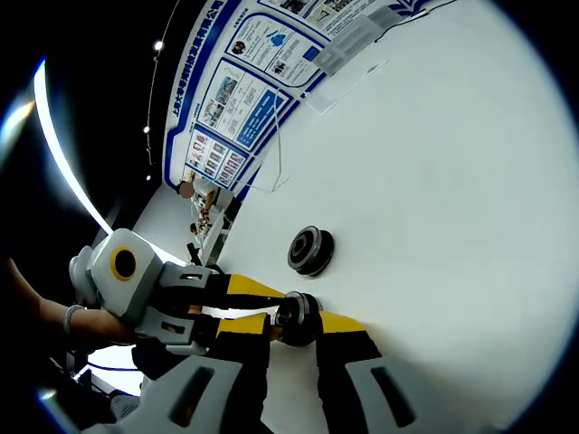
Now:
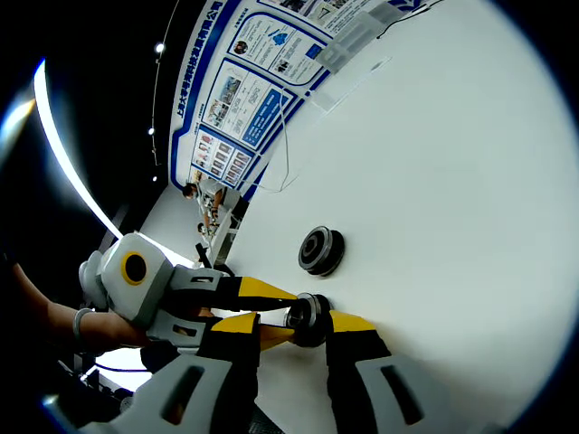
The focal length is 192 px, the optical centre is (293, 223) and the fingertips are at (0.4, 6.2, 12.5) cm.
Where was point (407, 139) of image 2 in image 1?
[400, 140]
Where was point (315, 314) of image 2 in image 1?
[304, 312]
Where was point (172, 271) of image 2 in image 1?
[161, 268]
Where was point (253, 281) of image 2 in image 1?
[242, 279]
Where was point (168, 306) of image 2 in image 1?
[157, 302]
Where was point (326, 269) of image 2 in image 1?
[315, 269]
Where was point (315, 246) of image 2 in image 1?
[304, 245]
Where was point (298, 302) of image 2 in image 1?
[286, 300]
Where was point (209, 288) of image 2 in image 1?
[198, 286]
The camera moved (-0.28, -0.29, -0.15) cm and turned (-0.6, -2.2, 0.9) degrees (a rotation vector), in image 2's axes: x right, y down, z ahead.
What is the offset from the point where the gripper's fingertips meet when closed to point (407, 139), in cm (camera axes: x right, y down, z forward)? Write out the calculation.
In image 1: (400, 140)
Lens distortion: too large to triangulate
Depth by eye: about 14.1 cm
Right of the camera: about 10.5 cm
Down from the camera: about -7.7 cm
Offset = (right, down, depth) - fingertips = (10.5, -7.7, 14.1) - (0.4, 6.2, 12.5) = (10.1, -13.9, 1.6) cm
Is that point where the fingertips would close? no
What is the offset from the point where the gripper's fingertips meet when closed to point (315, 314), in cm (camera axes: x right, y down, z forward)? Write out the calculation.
In image 1: (304, 312)
Lens distortion: small
With the camera's turn undone = (304, 312) rotated by (0.6, 2.2, -0.9) degrees = (313, 310)
Shift in y = 310 - 314 = -4 px, too small to triangulate
Depth by eye: about 11.9 cm
Right of the camera: about 1.5 cm
Down from the camera: about 6.1 cm
Offset = (right, down, depth) - fingertips = (1.5, 6.1, 11.9) - (0.4, 6.2, 12.5) = (1.1, -0.1, -0.6) cm
Is that point where the fingertips would close? yes
